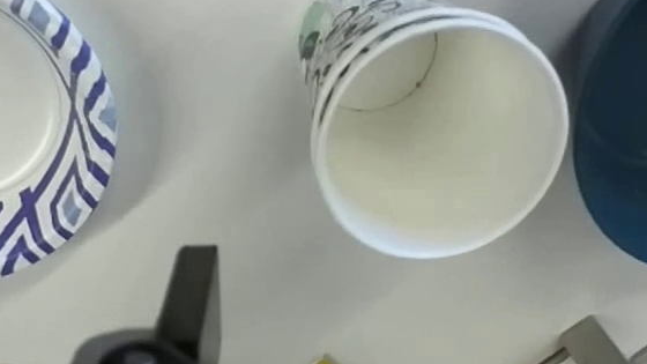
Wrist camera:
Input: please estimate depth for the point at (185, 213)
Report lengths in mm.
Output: about 424 mm
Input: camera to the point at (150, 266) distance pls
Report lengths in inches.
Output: about 17.1 in
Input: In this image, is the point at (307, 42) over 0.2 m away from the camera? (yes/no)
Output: yes
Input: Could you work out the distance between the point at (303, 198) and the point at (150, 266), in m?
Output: about 0.086 m
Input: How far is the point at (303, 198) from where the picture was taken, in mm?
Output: about 434 mm
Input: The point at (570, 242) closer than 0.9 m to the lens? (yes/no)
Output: yes
